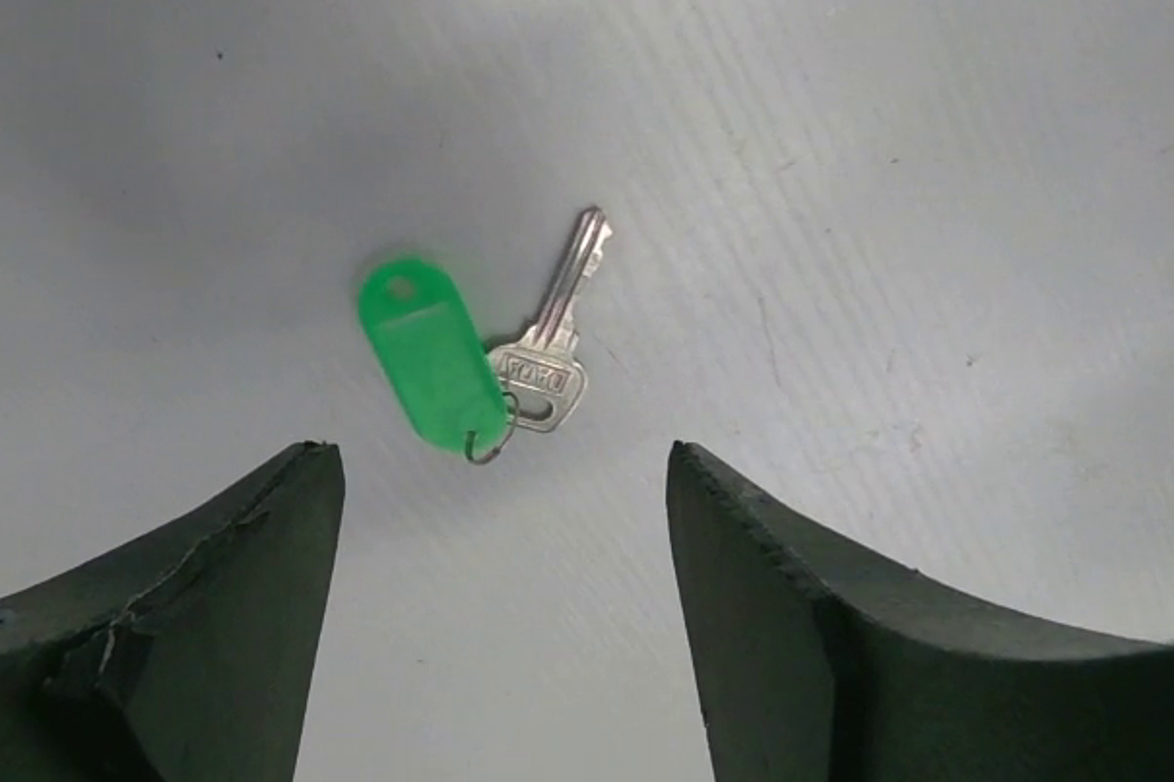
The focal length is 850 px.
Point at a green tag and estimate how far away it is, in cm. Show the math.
Pixel: (410, 305)
Opposite edges: (390, 380), (479, 335)
Size in the image = √((479 − 390)² + (380 − 335)²) = 100 px
Actual size ≈ 2.2 cm
Depth = focal length × actual size / size in the image = 850 × 2.2 / 100 = 18.7 cm
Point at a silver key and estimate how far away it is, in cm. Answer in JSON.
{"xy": [542, 373], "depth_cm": 19.3}
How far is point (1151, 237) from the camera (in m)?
0.19
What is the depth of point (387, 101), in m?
0.16
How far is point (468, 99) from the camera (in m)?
0.16
